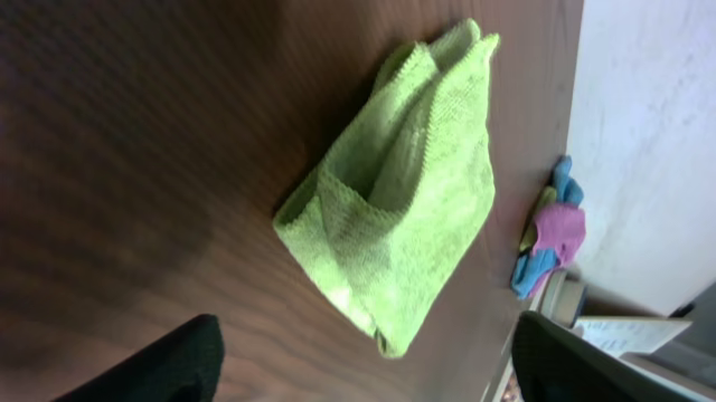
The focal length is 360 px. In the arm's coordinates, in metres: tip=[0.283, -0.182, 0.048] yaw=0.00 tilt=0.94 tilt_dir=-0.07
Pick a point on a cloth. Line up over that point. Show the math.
Cloth: at (378, 221)
Spot straight below the gripper: (220, 247)
Gap right in the image ~ 0.033 m
Gap up in the image ~ 0.011 m
Image right, in the arm's axes = (cos(yaw), sin(yaw)) = (cos(0.00), sin(0.00)) = (1.000, 0.000)
Image up, in the arm's axes = (-sin(yaw), cos(yaw)) = (0.000, 1.000)
Move = gap right * image right + gap up * image up = 0.033 * (1.000, 0.000) + 0.011 * (0.000, 1.000) = (0.033, 0.011) m
New position = tip + move = (0.283, -0.182) + (0.033, 0.011) = (0.316, -0.171) m
Distance to move = sqrt(0.033**2 + 0.011**2) = 0.035 m
Lined up to begin with (within 0.02 m)? 0.035 >= 0.02, so no
